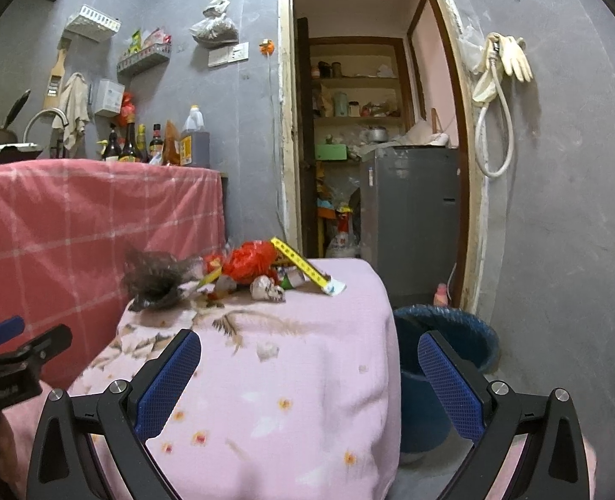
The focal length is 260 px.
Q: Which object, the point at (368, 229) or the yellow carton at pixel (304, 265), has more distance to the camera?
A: The point at (368, 229), I'd say.
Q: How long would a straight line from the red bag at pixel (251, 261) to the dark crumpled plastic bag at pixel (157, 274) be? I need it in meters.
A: About 0.146 m, straight-line.
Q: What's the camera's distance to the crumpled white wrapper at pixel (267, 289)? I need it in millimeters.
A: It's roughly 381 mm from the lens.
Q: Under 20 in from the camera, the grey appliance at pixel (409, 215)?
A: no
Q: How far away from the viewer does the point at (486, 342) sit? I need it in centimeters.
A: Its depth is about 41.0 cm.
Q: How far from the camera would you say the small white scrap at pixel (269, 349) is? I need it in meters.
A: Estimated at 0.278 m.
